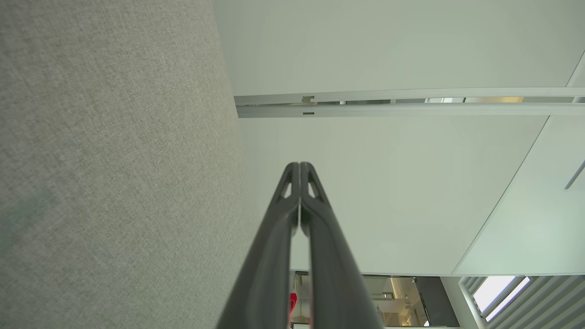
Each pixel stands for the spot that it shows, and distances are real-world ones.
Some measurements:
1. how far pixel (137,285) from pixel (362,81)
Around 0.649 m.
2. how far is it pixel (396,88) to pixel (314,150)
Around 0.314 m.
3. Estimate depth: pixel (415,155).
Around 0.770 m.
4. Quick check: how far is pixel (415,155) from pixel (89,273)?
Around 0.848 m.
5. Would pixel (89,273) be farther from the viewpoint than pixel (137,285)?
No.
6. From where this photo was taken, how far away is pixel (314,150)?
Around 0.773 m.
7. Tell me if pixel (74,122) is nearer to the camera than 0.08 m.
No.
